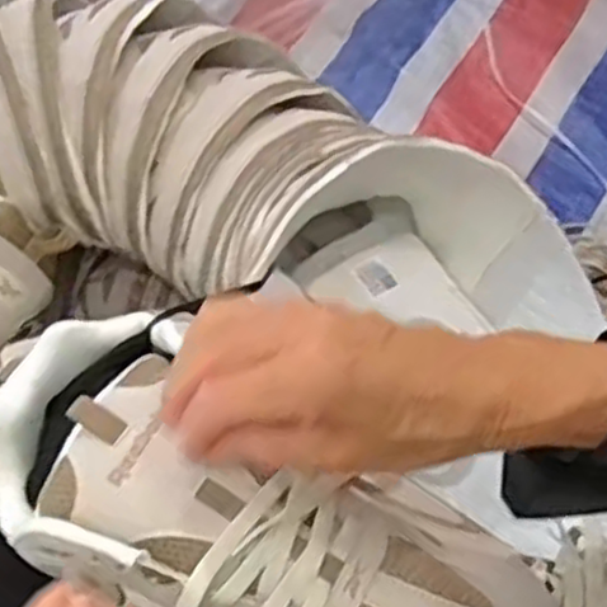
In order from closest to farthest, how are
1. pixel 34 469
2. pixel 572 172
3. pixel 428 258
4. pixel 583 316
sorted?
1. pixel 34 469
2. pixel 583 316
3. pixel 428 258
4. pixel 572 172

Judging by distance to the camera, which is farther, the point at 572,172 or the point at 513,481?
the point at 572,172

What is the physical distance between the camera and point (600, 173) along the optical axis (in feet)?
2.793

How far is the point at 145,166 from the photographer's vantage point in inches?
21.74

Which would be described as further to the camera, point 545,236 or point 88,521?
point 545,236

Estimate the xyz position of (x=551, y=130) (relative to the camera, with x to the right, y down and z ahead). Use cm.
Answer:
(24.3, -16.9, 87.0)

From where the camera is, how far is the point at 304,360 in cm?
30.4

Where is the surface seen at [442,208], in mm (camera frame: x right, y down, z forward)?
(87, -59, 556)

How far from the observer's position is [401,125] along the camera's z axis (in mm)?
897

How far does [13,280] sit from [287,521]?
0.873 ft

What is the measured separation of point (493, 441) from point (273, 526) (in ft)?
0.344

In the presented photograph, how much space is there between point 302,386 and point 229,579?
10.2cm

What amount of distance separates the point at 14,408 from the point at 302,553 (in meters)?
0.151

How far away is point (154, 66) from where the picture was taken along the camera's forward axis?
0.550 m

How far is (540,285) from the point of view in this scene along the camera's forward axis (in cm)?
53.6

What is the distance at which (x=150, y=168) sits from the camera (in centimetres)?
54.9

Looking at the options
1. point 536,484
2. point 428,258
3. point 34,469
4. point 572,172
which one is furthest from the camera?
point 572,172

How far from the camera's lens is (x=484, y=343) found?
329mm

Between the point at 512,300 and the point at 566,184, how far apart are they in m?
0.344

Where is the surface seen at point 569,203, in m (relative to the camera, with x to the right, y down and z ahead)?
(0.252, -0.094, 0.839)

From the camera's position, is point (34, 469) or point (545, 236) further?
point (545, 236)

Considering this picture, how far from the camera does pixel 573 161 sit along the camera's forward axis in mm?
857

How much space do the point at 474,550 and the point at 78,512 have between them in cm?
17.4
